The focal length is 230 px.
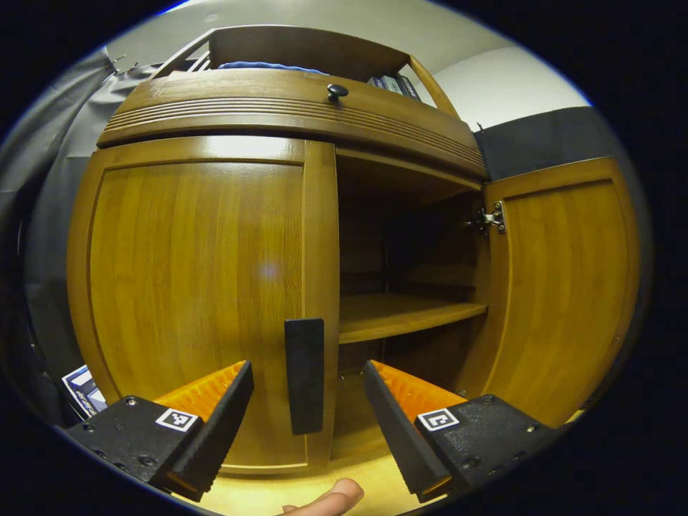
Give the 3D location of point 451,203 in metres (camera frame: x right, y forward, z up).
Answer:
(0.207, 0.390, 0.116)

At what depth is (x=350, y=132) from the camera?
0.212 meters

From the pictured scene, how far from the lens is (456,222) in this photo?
384mm

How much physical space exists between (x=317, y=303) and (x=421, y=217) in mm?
383

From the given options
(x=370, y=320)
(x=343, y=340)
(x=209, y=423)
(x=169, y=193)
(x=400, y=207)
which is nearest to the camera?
(x=209, y=423)

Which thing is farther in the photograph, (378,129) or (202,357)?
(378,129)

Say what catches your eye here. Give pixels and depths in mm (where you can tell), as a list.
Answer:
- small round knob (337,91): 200 mm
- shoe cabinet (288,107): 189 mm
- light wooden floor (281,494)

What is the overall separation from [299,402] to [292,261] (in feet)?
0.460

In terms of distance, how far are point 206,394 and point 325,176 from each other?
0.209 meters

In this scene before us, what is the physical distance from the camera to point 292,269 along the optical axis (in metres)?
0.182

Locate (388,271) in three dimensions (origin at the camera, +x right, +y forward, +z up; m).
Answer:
(0.121, 0.614, -0.040)

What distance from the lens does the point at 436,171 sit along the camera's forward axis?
27.4 centimetres

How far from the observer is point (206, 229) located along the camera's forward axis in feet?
0.511

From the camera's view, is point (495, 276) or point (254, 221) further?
point (495, 276)

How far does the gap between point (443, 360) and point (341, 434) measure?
0.859 ft

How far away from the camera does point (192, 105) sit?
14.7cm

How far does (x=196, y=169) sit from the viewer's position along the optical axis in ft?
0.498

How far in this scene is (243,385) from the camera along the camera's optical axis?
0.112 metres
